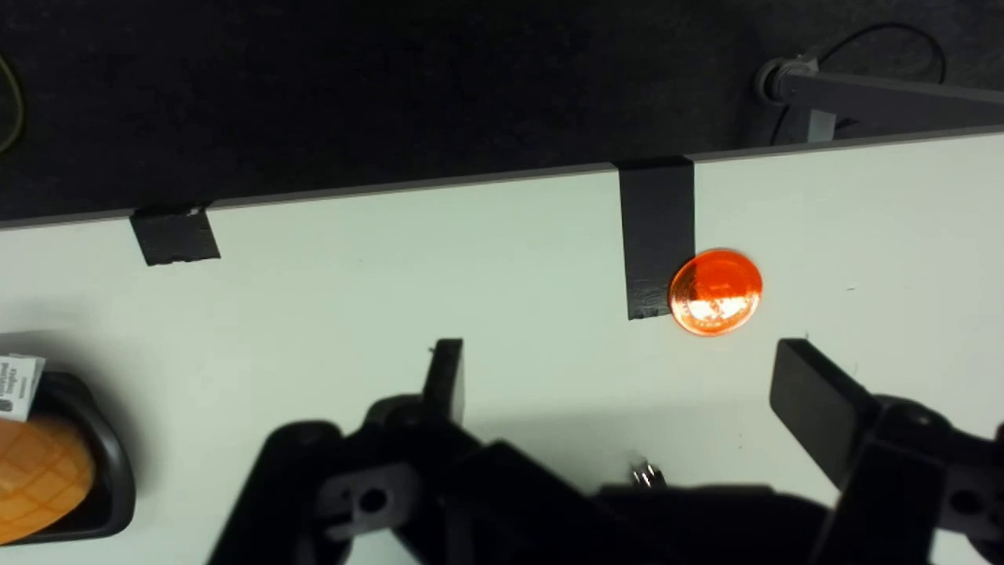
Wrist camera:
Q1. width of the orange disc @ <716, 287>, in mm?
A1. 67 millimeters

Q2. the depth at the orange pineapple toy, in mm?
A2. 381 millimeters

